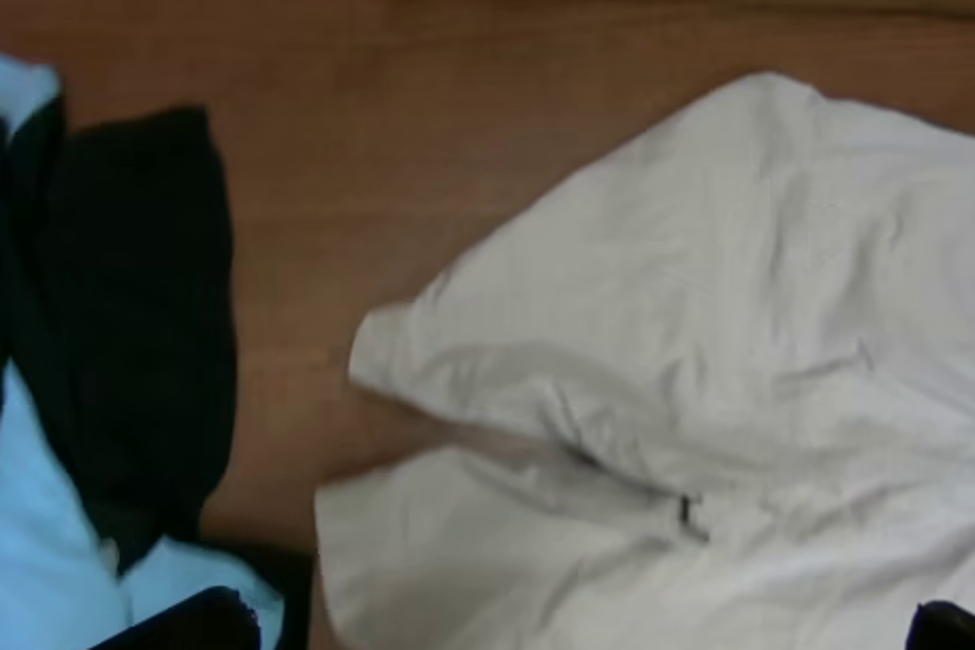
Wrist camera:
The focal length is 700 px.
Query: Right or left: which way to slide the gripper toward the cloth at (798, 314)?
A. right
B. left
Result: A
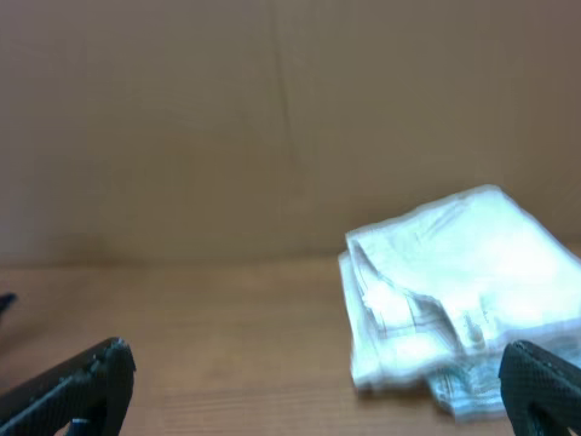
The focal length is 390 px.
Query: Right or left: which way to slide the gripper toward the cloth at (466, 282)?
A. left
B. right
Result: B
